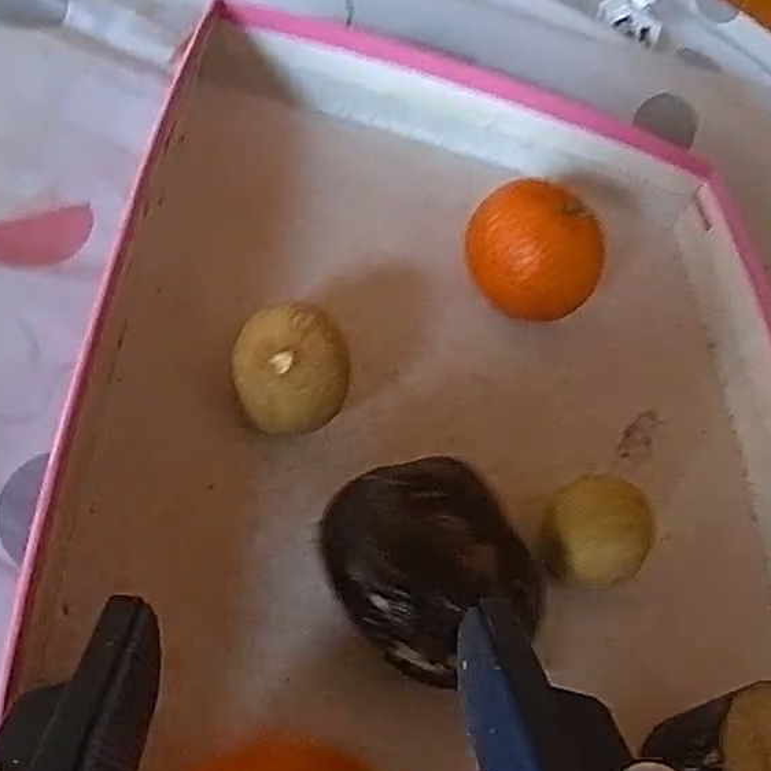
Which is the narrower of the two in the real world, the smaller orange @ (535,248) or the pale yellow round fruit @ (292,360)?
The pale yellow round fruit

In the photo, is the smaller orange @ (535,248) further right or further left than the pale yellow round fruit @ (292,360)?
Right

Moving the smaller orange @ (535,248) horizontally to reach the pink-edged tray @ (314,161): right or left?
Left

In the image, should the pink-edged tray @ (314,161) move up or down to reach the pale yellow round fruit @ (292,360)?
Down

